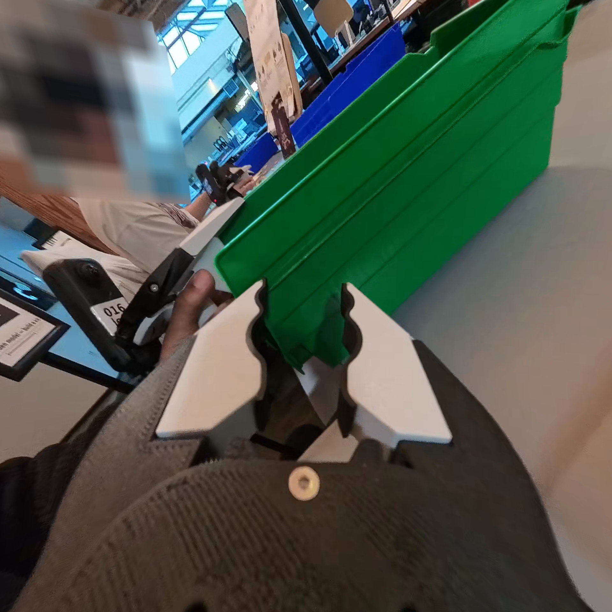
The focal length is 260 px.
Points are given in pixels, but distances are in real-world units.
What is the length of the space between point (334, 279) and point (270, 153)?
1562 millimetres

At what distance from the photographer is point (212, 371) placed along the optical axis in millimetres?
78

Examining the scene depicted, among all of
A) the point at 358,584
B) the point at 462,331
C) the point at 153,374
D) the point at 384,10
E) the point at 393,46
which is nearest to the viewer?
the point at 358,584

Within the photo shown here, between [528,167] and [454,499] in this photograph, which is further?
[528,167]

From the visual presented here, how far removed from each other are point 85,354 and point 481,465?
4446mm

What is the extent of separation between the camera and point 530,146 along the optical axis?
200 millimetres

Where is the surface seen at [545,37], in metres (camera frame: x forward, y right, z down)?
(0.163, 0.152, -0.170)

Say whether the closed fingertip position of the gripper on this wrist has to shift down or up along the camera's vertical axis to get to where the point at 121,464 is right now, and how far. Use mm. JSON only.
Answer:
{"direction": "down", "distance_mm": 49}

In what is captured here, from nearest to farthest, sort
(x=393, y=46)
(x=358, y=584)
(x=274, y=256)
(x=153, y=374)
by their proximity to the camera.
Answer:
(x=358, y=584), (x=153, y=374), (x=274, y=256), (x=393, y=46)

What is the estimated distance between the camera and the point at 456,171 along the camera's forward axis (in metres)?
0.180

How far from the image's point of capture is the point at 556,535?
0.374 feet

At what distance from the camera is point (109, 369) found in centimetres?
365.7

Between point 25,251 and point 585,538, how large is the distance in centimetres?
116.4

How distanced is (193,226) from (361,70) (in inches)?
27.80

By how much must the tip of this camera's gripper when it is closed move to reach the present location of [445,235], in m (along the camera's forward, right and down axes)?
(0.051, 0.111, -0.042)

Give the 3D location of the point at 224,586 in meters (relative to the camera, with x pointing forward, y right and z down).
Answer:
(0.038, -0.012, 0.042)

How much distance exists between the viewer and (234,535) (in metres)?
0.043

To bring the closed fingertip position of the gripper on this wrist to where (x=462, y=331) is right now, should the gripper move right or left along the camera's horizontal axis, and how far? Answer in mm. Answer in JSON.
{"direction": "right", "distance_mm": 117}

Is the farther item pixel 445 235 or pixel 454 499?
pixel 445 235

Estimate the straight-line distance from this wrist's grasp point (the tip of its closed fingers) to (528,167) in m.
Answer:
0.217

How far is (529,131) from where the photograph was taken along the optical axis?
0.193 meters

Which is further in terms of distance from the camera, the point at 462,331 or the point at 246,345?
the point at 462,331

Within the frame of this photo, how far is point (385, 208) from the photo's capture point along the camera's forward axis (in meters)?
0.169

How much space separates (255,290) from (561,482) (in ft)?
0.560

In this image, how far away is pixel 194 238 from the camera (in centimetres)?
20.4

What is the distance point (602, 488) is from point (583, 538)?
0.023 meters

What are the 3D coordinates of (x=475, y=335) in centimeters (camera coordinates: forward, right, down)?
(18.5, 12.2, 2.1)
